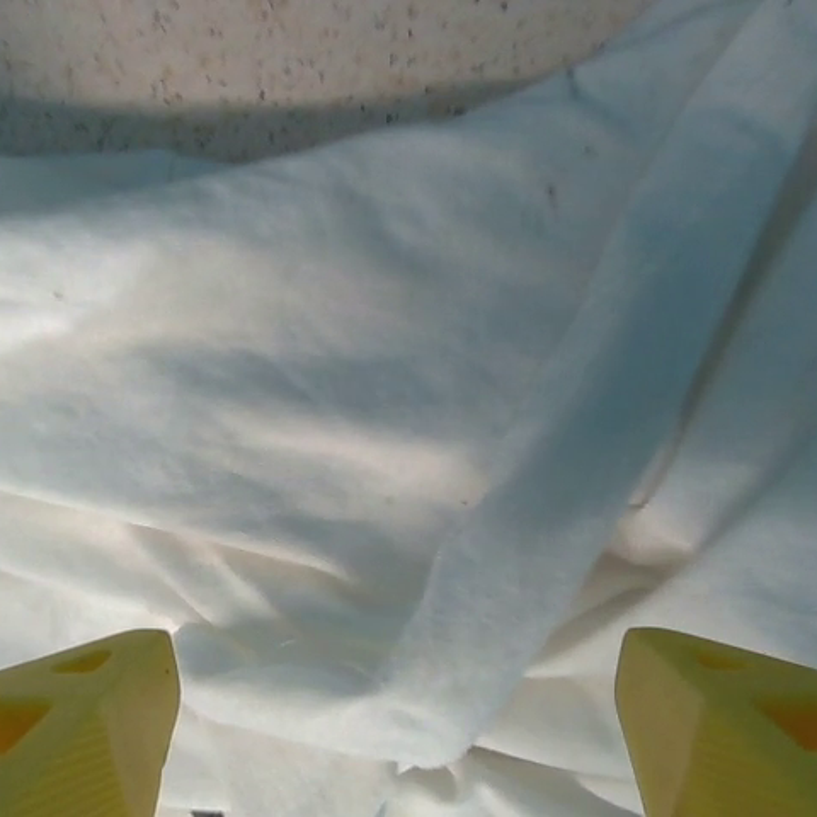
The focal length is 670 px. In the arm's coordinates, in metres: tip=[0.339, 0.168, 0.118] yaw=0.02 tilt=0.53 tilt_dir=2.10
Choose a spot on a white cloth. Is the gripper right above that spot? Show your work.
White cloth: at (324, 412)
Going straight down, the gripper lands at: (461, 576)
Offset right in the picture ≈ -0.035 m
Offset up in the picture ≈ 0.035 m
Picture right, in the arm's axes = (cos(yaw), sin(yaw)) = (cos(0.02), sin(0.02)) = (1.000, 0.020)
Picture up, in the arm's axes = (-sin(yaw), cos(yaw)) = (-0.020, 1.000)
Move = offset right × picture right + offset up × picture up = -0.035 × (1.000, 0.020) + 0.035 × (-0.020, 1.000) = (-0.036, 0.034) m
Goal = tip + move = (0.339, 0.168) + (-0.036, 0.034) = (0.303, 0.202) m
Distance to move = √((-0.036)² + 0.034²) = 0.050 m
Lined up (within 0.02 m)? 0.050 ≥ 0.02, so no
